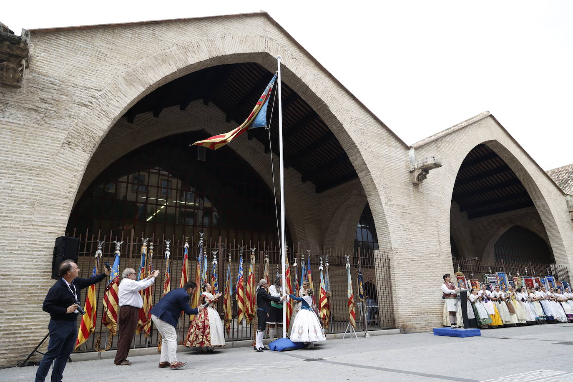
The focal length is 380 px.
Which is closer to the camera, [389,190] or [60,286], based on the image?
[60,286]

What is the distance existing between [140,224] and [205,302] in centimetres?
761

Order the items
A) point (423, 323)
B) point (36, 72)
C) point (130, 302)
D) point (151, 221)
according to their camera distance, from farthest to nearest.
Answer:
point (151, 221) > point (423, 323) > point (36, 72) > point (130, 302)

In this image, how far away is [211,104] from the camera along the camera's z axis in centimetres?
1659

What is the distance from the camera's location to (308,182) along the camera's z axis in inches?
733

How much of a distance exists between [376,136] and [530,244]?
17.4 m

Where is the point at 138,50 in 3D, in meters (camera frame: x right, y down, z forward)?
(-3.59, -3.41, 9.31)

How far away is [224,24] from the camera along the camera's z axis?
10.8 m

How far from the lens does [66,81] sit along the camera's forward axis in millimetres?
8219

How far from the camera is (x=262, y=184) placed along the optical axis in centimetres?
1775

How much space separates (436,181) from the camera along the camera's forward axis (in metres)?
14.1

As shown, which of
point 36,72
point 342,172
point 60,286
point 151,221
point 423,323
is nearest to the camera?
point 60,286

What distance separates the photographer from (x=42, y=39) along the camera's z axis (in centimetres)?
817

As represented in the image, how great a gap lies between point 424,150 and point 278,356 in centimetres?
981

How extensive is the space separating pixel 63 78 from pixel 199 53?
337cm

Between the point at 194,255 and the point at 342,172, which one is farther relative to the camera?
the point at 342,172

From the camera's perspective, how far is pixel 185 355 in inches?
294

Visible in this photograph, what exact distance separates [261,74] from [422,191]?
697 centimetres

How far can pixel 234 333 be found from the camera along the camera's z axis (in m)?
13.2

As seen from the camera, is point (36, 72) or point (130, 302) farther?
point (36, 72)

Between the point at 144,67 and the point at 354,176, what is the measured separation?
10.5 meters

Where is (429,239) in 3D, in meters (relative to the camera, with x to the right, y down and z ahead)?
(4.82, 1.63, 12.99)

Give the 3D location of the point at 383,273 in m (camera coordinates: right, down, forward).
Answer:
(3.03, 2.58, 11.98)
